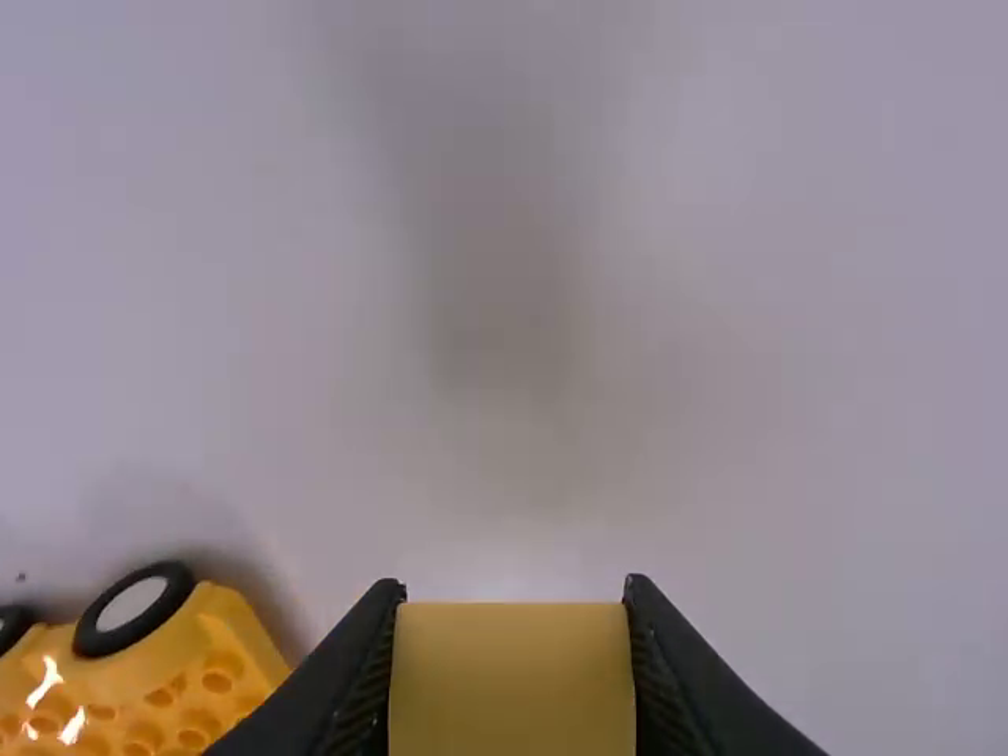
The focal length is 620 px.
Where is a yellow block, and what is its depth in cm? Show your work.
Position in the image: (492, 678)
Edges: (392, 679), (632, 679)
Apparent size = 632 - 392 = 240 px
Physical size: about 3.1 cm
Distance from the camera = focal length * physical size / apparent size = 620 * 3.1 / 240 = 8.0 cm
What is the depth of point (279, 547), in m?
0.16
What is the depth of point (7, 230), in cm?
12.5
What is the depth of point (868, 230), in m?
0.13
